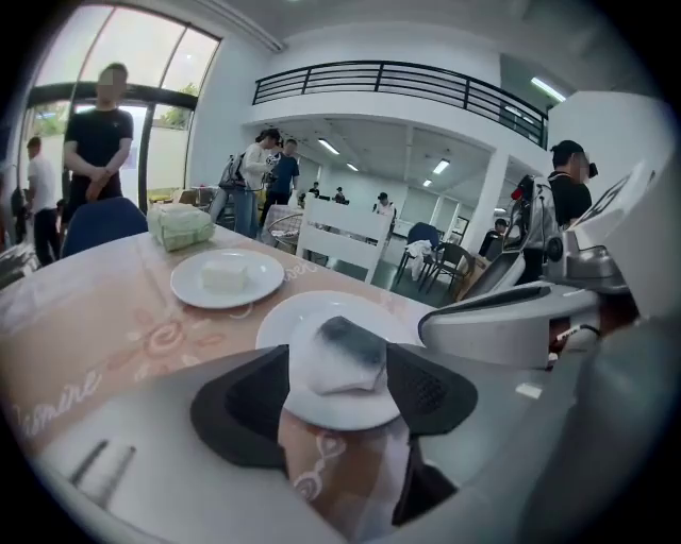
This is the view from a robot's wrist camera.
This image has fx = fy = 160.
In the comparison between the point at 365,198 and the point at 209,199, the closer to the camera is the point at 209,199.
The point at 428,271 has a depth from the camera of 195 centimetres.
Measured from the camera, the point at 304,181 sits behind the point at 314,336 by 471 centimetres.
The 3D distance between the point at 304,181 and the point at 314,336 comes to 567 centimetres.
